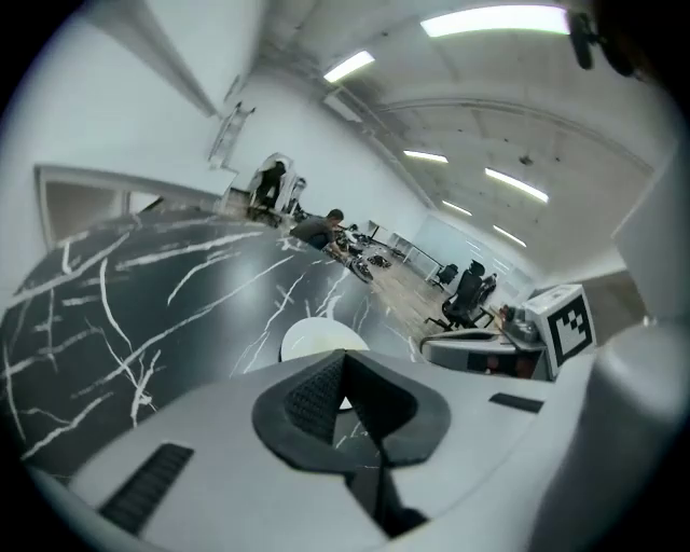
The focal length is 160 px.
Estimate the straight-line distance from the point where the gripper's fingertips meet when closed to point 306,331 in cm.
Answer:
15.6

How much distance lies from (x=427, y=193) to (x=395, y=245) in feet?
8.34

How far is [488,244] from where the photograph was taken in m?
4.81

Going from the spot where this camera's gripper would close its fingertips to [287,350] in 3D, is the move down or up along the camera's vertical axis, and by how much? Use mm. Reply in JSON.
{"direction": "down", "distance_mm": 50}

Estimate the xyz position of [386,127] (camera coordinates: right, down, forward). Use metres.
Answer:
(1.101, -3.831, 3.316)

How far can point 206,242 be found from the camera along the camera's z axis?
288 mm

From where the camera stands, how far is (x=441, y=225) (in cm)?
589.6

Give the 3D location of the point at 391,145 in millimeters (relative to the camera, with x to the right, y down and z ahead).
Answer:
(1426, -3881, 4013)

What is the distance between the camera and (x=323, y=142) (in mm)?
3629

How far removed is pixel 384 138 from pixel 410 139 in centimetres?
89.0

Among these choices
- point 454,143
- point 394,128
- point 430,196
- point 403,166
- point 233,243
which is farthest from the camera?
point 430,196

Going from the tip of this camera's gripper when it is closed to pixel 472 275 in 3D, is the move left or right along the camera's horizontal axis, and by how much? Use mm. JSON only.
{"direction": "right", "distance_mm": 1716}

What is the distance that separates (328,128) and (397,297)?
14.821 ft

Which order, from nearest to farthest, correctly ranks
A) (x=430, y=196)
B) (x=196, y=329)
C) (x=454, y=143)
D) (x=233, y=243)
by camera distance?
(x=196, y=329)
(x=233, y=243)
(x=454, y=143)
(x=430, y=196)

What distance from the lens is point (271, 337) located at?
0.683 feet

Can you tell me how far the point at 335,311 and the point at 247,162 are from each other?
177.46 inches

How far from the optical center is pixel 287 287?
1.053 ft

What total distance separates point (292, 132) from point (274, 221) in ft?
8.40

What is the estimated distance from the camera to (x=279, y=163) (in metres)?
1.94

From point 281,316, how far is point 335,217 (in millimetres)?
1839

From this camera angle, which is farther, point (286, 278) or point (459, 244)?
point (459, 244)

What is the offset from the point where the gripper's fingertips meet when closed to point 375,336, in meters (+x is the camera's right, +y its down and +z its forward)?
(0.059, 0.081, 0.223)

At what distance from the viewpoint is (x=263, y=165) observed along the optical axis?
1951 mm

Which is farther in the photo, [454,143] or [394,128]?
[394,128]

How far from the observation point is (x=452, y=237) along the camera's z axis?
559.2 cm

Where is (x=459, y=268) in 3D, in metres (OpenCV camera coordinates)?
(4.234, -0.192, 5.231)

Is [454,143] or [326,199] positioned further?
[326,199]
